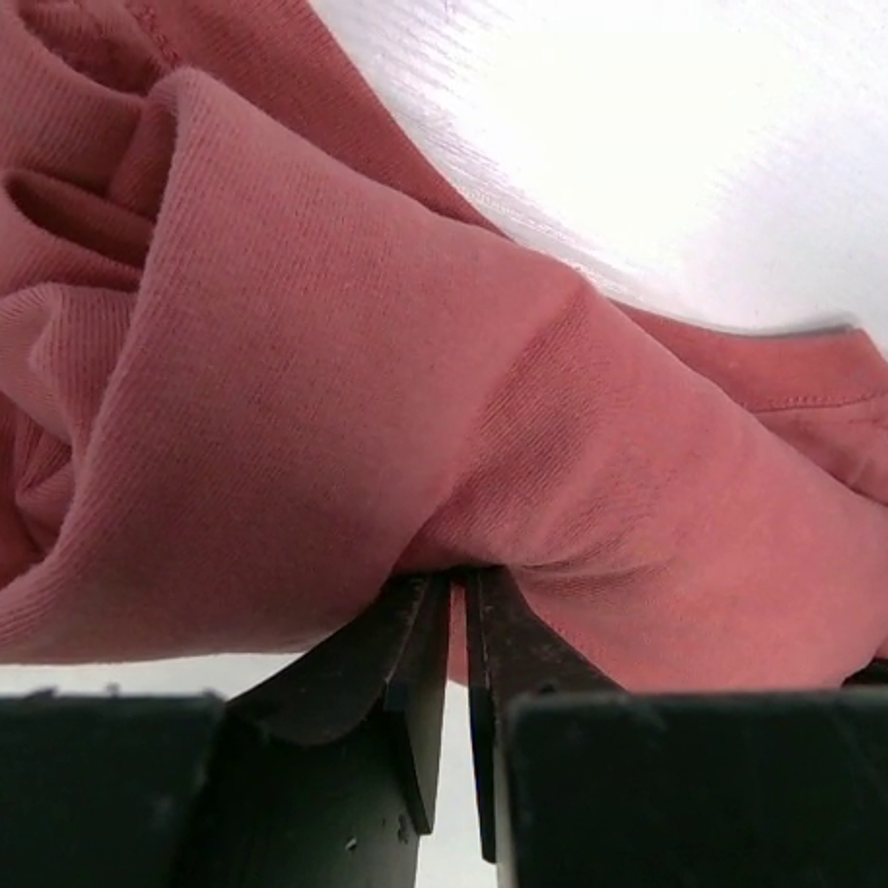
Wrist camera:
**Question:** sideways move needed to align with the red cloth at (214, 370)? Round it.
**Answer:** 3 cm to the left

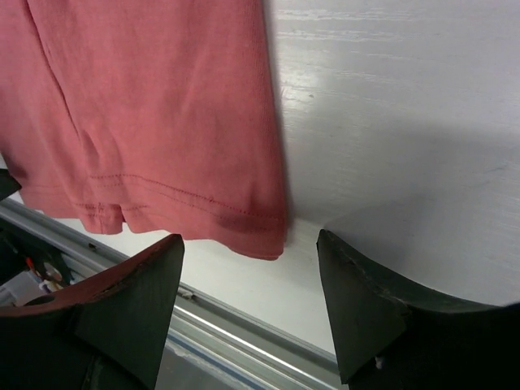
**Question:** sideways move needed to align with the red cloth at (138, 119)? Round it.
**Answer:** 6 cm to the left

